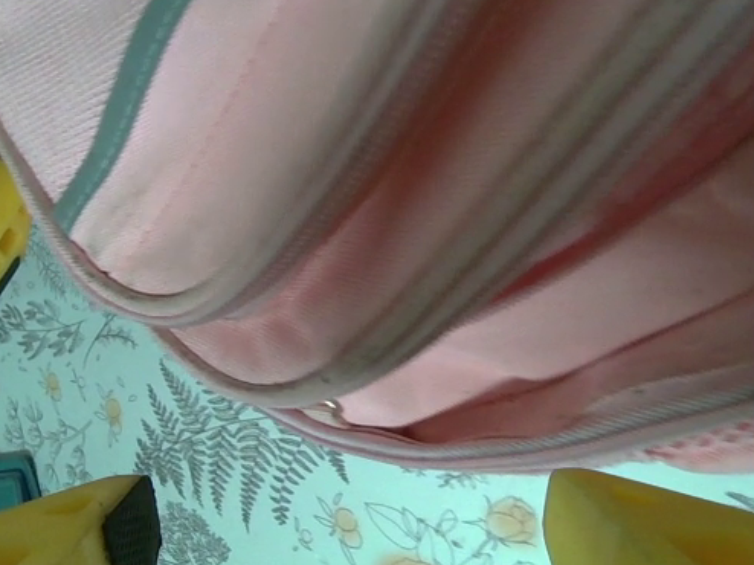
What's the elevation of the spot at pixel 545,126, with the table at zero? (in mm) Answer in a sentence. Measured up from the table, the spot at pixel 545,126 is at 109 millimeters.
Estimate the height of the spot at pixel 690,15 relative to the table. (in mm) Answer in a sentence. Relative to the table, the height of the spot at pixel 690,15 is 104 millimeters.
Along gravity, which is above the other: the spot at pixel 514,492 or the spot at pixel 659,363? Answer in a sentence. The one that's higher is the spot at pixel 659,363.
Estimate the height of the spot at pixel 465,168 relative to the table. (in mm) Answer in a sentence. Relative to the table, the height of the spot at pixel 465,168 is 110 millimeters.
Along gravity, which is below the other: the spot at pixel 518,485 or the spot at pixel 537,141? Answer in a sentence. Of the spot at pixel 518,485 and the spot at pixel 537,141, the spot at pixel 518,485 is lower.
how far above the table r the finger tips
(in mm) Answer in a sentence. The fingertips are 129 millimeters off the table.
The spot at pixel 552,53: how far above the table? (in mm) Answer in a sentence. Measured up from the table, the spot at pixel 552,53 is at 109 millimeters.
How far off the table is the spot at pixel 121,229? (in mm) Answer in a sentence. Measured up from the table, the spot at pixel 121,229 is at 119 millimeters.
